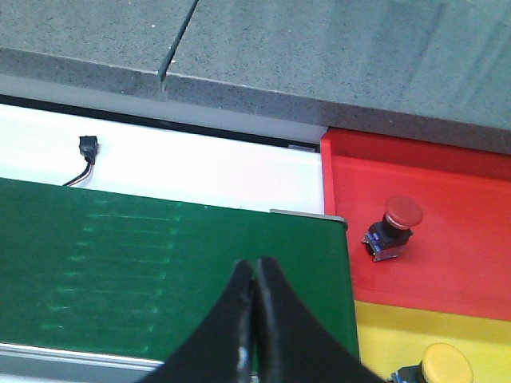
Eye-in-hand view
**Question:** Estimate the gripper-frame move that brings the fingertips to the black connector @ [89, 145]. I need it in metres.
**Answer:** 0.21 metres left / 0.06 metres down / 0.38 metres forward

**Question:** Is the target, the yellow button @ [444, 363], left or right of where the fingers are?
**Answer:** right

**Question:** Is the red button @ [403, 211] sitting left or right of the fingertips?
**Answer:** right

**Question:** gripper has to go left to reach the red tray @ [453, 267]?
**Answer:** no

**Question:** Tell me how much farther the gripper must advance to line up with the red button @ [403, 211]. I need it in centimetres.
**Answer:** 27 centimetres

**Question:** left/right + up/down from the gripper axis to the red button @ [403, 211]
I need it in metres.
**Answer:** 0.15 metres right / 0.10 metres down

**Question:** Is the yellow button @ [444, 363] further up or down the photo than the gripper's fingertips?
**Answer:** down

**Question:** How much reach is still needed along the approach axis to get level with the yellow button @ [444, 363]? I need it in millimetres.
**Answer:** 137 millimetres

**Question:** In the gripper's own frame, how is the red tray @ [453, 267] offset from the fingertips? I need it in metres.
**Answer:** 0.22 metres right / 0.18 metres down / 0.29 metres forward

